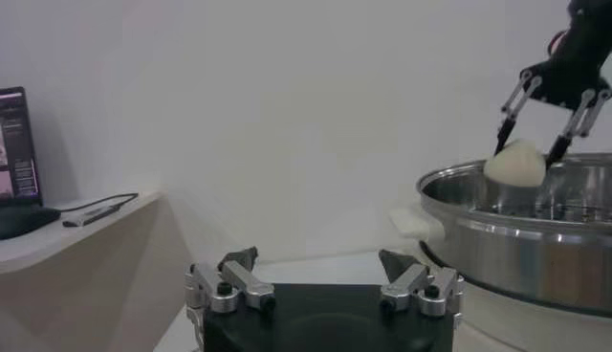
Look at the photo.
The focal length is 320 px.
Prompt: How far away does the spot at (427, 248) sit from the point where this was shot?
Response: 36.6 centimeters

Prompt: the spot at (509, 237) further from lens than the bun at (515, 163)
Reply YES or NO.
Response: NO

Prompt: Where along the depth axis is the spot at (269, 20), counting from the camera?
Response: 62.6 centimeters

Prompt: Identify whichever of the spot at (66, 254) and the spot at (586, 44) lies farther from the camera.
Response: the spot at (66, 254)

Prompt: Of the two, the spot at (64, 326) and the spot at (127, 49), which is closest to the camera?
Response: the spot at (127, 49)

